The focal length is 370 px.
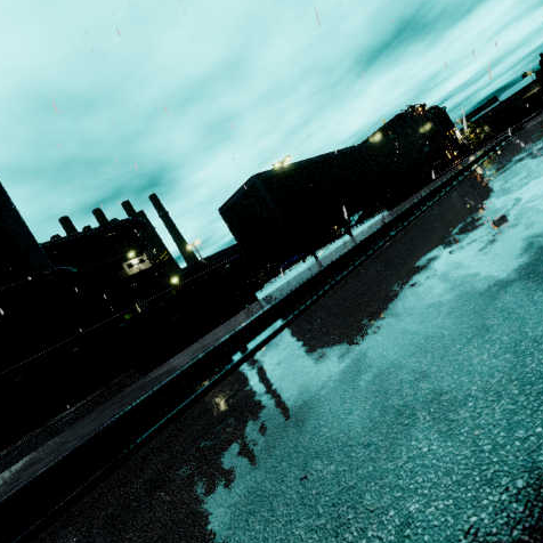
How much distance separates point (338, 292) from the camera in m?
4.67

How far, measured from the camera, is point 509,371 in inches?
46.0

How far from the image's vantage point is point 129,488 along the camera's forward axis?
7.29 ft

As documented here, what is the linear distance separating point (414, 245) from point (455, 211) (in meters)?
1.37

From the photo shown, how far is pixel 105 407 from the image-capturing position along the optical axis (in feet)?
16.6

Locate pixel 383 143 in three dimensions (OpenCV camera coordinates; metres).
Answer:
(6.13, -6.99, 19.85)

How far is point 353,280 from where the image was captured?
495 cm

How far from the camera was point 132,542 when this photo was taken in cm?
156

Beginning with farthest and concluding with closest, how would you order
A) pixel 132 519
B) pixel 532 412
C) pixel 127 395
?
pixel 127 395, pixel 132 519, pixel 532 412

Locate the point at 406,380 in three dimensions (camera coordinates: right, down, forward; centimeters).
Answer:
(56, 45, 150)

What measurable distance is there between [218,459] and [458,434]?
125 centimetres

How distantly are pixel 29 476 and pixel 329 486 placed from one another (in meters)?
2.92

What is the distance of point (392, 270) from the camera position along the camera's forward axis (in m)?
3.91

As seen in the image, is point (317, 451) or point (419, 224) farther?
point (419, 224)

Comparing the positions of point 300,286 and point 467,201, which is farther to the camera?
point 467,201

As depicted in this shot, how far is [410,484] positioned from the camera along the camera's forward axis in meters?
0.97

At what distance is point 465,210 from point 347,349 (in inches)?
146

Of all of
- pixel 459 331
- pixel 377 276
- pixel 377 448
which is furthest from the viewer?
pixel 377 276

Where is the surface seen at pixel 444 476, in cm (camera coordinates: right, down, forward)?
(44, 52, 92)

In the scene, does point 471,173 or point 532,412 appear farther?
point 471,173

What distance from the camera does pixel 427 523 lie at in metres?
0.83

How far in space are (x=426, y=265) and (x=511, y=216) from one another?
2.70ft

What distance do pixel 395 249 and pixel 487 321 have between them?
13.0 ft
